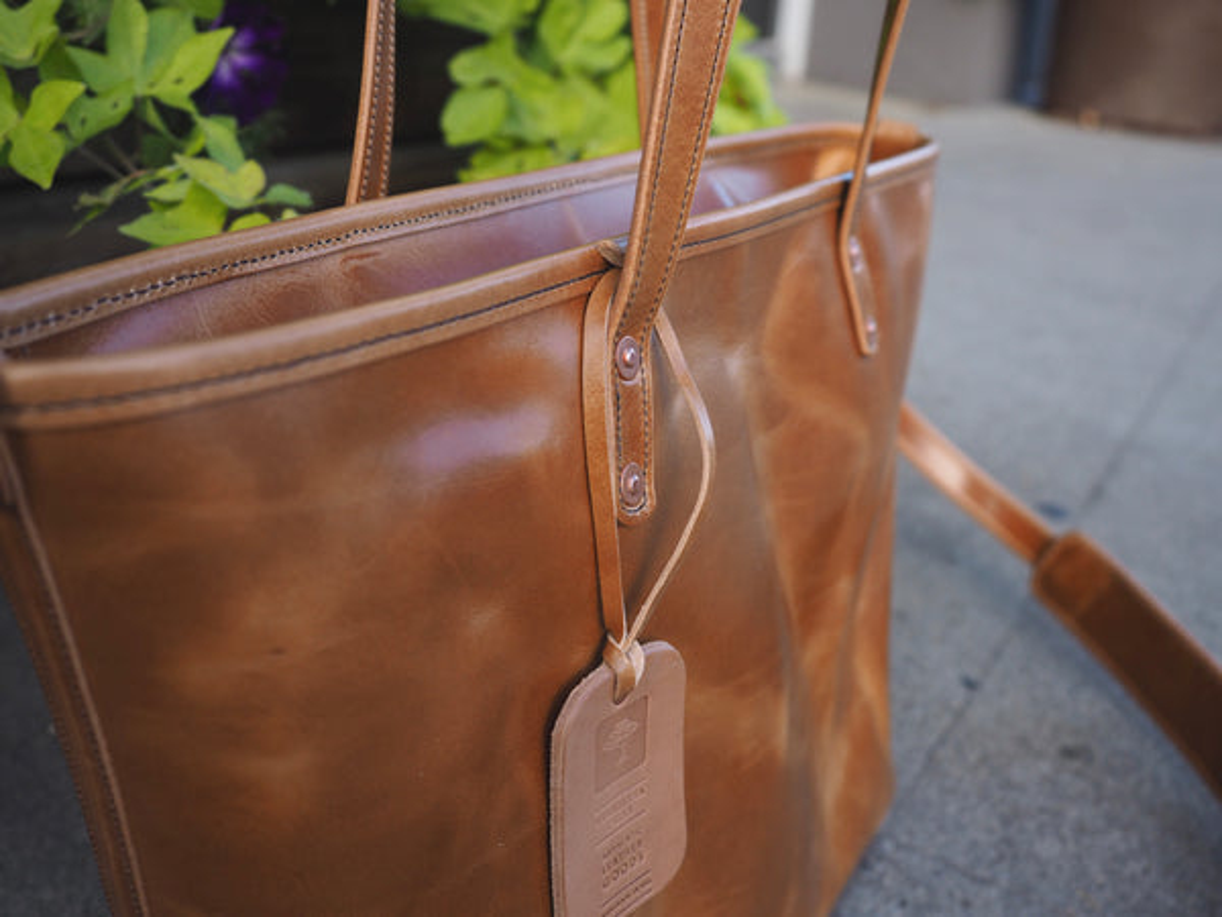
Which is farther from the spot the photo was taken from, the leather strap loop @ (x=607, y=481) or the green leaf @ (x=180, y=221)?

the green leaf

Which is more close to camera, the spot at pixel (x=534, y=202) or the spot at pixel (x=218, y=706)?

the spot at pixel (x=218, y=706)

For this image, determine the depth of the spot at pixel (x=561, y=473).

approximately 23.3 inches

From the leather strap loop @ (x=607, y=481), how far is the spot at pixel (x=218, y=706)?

approximately 7.3 inches

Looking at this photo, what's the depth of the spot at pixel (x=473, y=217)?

approximately 26.7 inches

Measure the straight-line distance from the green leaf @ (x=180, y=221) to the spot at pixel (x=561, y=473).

approximately 12.1 inches

